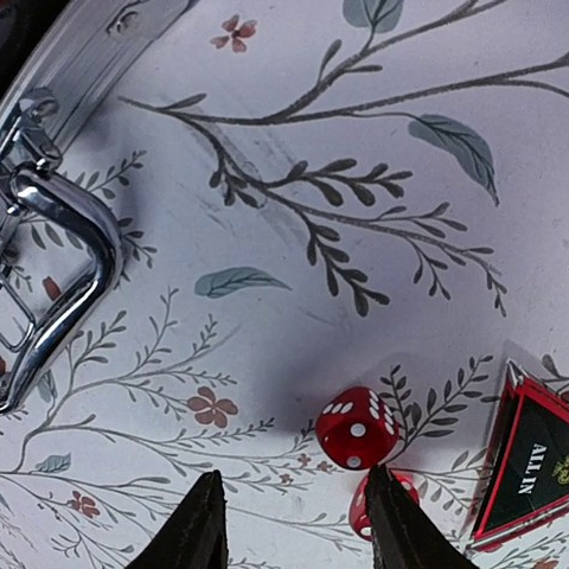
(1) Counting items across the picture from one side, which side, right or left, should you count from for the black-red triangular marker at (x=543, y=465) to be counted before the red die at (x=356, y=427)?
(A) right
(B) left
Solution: A
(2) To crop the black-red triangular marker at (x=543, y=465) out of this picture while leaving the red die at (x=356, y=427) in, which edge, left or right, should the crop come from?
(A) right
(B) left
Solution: A
